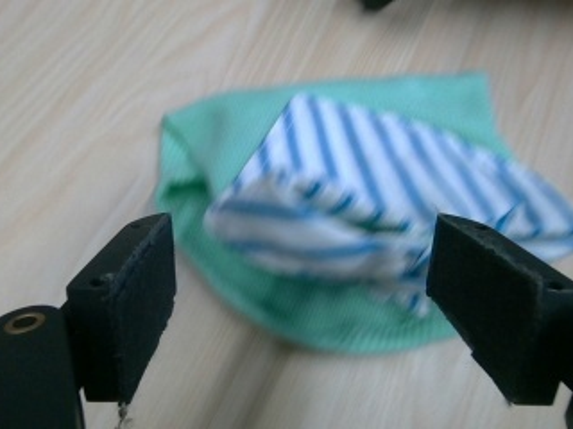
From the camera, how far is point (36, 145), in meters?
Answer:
around 0.182 meters
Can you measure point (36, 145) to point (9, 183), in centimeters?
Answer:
around 2.2 centimeters
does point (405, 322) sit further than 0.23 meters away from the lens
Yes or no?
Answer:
no
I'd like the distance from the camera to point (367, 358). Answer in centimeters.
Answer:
around 16.4 centimeters
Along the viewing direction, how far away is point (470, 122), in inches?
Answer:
around 8.5 inches
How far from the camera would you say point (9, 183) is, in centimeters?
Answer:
around 17.3 centimeters
